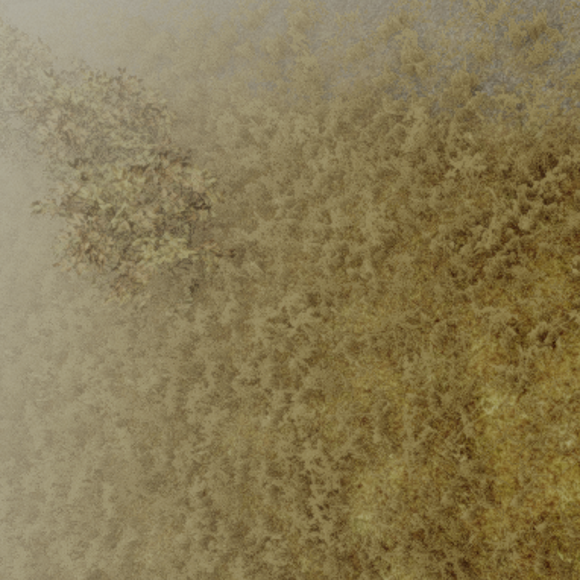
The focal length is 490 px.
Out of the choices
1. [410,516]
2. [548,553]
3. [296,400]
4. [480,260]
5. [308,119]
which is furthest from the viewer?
[308,119]

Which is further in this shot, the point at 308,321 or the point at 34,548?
the point at 34,548

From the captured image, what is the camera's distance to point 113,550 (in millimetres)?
8338

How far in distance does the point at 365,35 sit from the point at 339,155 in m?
2.75

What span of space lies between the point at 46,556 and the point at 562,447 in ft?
30.5

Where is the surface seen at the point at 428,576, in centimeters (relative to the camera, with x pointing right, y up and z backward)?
(170, -344, -578)

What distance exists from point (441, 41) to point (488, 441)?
6430mm

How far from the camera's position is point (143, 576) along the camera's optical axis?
24.7 ft

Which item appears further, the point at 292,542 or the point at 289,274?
the point at 289,274

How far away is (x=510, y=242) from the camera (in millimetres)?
6177

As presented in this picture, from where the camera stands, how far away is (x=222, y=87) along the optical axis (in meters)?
11.3

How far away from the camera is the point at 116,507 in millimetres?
8517

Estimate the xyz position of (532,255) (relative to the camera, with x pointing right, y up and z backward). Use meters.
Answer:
(3.29, 0.46, -6.21)

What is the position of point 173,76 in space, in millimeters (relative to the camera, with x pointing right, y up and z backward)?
(-2809, 5323, -12390)

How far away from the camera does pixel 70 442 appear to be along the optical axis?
381 inches

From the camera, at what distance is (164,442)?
8.64 metres

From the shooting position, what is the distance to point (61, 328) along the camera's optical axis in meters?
11.0

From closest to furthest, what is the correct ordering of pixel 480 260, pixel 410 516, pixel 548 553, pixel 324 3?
pixel 548 553 → pixel 410 516 → pixel 480 260 → pixel 324 3

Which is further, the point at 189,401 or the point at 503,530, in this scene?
the point at 189,401

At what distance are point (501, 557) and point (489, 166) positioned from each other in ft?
16.9

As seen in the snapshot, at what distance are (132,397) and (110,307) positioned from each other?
1.95 m

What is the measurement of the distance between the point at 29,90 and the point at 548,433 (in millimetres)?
12825

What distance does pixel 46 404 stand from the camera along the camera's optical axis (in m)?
11.1
